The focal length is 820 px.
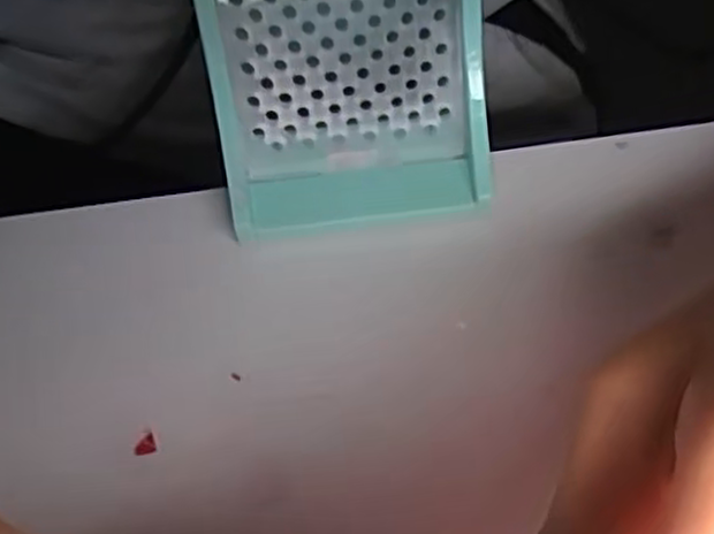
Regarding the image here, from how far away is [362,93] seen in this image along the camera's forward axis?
0.783ft

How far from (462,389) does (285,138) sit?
89 mm

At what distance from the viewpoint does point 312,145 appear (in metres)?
0.243

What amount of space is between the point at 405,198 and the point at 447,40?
0.046 metres

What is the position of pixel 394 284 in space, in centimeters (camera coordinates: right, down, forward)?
(1.2, 0.6, 24.4)

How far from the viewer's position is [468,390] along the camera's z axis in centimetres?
23.2

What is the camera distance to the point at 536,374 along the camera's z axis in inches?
8.93

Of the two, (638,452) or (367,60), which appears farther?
(367,60)

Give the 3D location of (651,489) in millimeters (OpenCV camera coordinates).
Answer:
(48, 36, 126)

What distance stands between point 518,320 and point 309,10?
10.3 centimetres

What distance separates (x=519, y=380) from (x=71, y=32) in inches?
13.87

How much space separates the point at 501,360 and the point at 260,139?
0.308 feet

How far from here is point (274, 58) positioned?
23.2 centimetres

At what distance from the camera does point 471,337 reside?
235 mm

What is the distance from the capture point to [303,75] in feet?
0.770

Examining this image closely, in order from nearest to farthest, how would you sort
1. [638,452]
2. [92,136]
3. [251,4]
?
1. [638,452]
2. [251,4]
3. [92,136]

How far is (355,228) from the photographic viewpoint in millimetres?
247

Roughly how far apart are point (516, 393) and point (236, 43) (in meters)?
0.123

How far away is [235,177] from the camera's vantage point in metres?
0.238

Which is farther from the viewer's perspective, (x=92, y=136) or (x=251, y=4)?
(x=92, y=136)

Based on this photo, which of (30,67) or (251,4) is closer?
(251,4)

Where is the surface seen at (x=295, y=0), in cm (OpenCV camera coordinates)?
(-1.6, -7.0, 22.6)

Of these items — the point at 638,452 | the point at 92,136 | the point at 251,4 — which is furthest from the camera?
the point at 92,136
